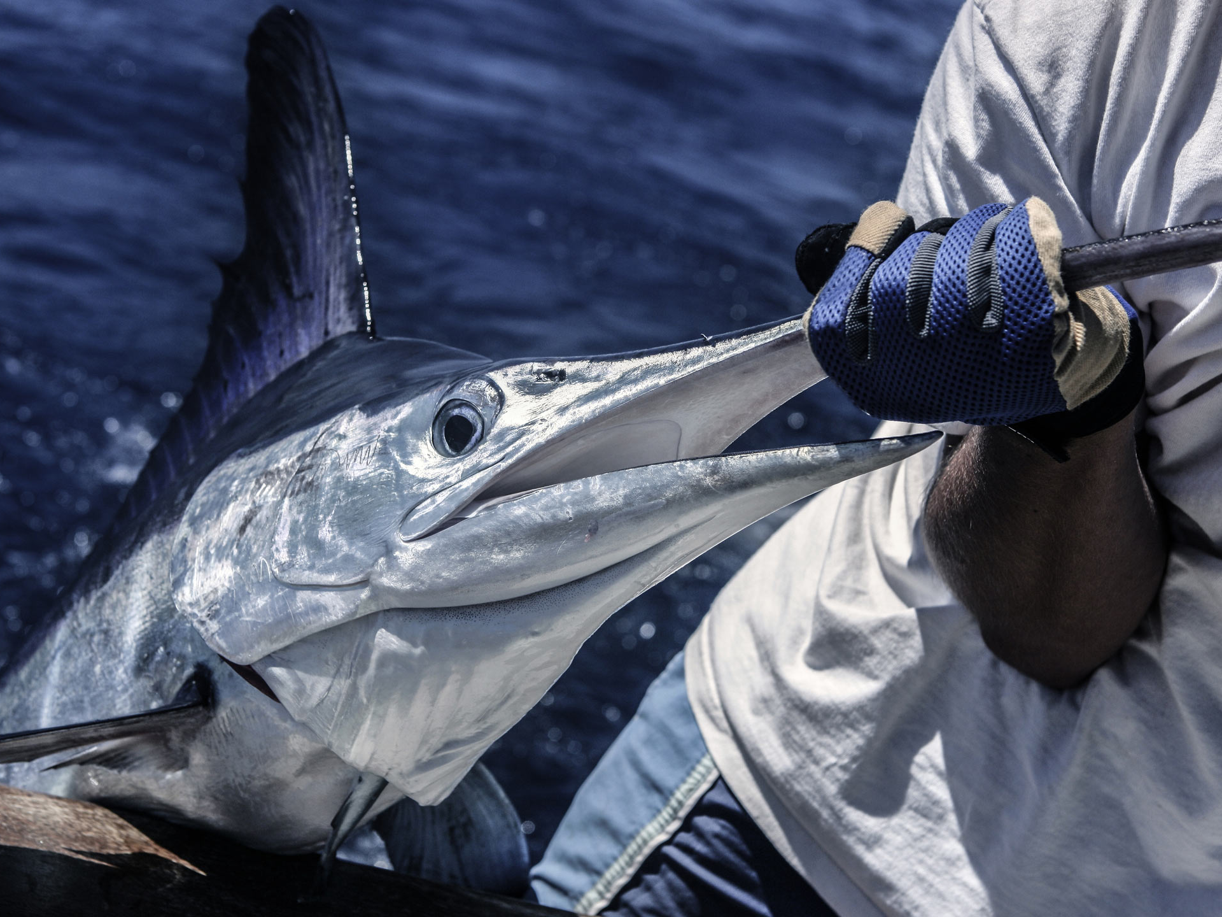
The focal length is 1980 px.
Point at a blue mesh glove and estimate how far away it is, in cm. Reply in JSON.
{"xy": [975, 325], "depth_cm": 84.4}
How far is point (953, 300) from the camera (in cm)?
84.9
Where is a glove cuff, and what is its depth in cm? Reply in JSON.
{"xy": [1094, 407], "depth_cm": 92.0}
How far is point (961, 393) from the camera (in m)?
0.861
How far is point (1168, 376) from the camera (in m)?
0.997
